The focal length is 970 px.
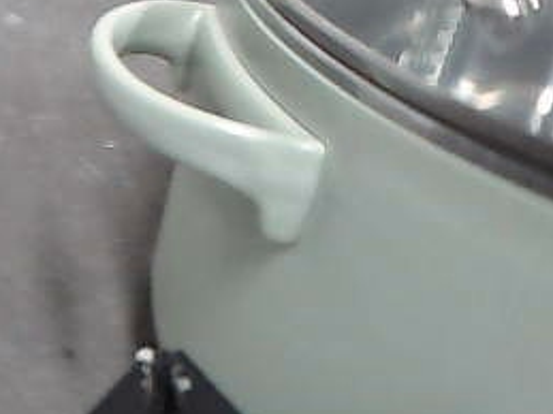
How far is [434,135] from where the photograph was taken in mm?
182

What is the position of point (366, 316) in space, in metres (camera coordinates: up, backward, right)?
(-0.022, -0.202, 0.018)

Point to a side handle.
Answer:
(212, 103)

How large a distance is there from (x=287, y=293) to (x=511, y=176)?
0.06 meters

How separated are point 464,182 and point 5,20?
0.38 meters

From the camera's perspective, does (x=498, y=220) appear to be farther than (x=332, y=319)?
No

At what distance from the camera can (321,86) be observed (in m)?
0.20

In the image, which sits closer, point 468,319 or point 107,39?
point 468,319

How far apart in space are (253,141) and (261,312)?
0.158 ft

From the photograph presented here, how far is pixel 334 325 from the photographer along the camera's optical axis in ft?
0.69

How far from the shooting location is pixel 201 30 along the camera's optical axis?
0.786 ft

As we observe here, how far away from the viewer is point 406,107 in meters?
0.18

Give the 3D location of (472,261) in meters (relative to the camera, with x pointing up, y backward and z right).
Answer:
(-0.010, -0.183, 0.036)

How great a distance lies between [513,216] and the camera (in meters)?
0.18

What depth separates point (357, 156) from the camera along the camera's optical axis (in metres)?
0.19

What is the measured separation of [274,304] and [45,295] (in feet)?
0.44

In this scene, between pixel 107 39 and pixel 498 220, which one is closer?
pixel 498 220

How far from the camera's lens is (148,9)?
23.7cm
